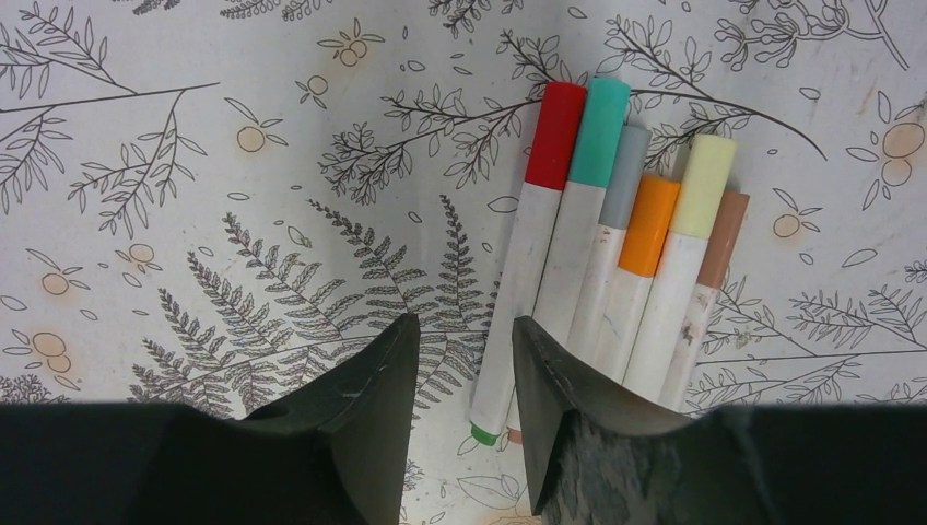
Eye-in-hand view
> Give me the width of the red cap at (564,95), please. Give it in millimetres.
12
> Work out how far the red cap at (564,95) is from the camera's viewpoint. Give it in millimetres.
137
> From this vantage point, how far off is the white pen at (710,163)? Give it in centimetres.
14.0
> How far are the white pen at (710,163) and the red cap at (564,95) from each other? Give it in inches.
1.9
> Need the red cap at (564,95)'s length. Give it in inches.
1.2
